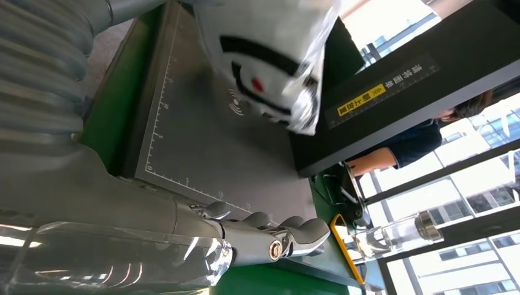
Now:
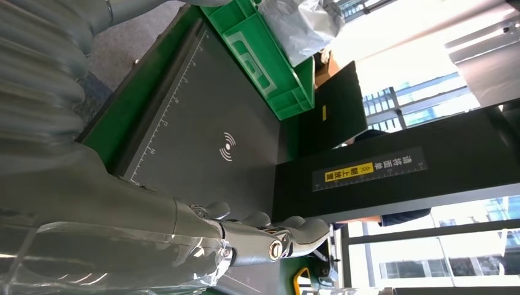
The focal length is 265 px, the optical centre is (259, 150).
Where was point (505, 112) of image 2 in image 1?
out of view
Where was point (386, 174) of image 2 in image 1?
[399, 88]
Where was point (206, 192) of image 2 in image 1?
[227, 143]
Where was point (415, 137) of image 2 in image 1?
[419, 46]
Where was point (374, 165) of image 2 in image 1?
[385, 85]
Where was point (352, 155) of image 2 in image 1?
[360, 84]
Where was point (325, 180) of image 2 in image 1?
[340, 115]
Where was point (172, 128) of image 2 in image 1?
[178, 83]
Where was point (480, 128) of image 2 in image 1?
[484, 14]
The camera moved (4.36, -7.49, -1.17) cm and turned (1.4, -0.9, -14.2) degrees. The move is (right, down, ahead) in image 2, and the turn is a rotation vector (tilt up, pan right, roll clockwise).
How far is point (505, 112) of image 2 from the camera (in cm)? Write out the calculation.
In image 1: out of view, so can't triangulate
Estimated depth ~ 42.2 cm
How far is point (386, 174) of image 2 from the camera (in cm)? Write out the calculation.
In image 1: (399, 88)
Lens distortion: small
With the camera's turn undone = (399, 88) rotated by (-1.4, 0.9, 14.2) degrees = (414, 131)
Disparity in y = 131 - 174 = -43 px
Pixels from centre = 131 - 150 = -19 px
Depth = (focal length * move down - pixels from centre * move ahead) / disparity = (265 * (-7.49) - (-19) * (-1.17)) / (-43) = (-1984.85 - 22.23) / (-43) = -2007.08 / (-43) = 46.7 cm
